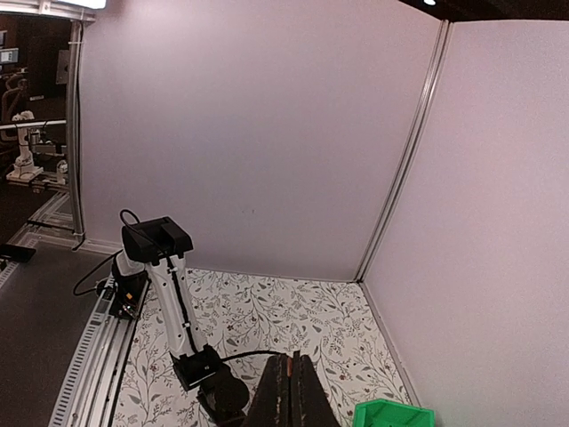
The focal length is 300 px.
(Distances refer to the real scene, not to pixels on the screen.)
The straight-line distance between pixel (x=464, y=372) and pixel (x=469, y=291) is 7.4 inches.
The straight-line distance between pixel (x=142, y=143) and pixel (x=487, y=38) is 38.7 inches.
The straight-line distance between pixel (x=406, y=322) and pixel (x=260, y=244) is 20.9 inches.
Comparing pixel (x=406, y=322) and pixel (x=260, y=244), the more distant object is pixel (x=260, y=244).
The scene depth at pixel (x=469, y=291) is 23.1 inches.
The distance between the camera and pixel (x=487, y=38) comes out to 22.2 inches.
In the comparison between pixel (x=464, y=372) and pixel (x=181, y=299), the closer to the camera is pixel (x=181, y=299).
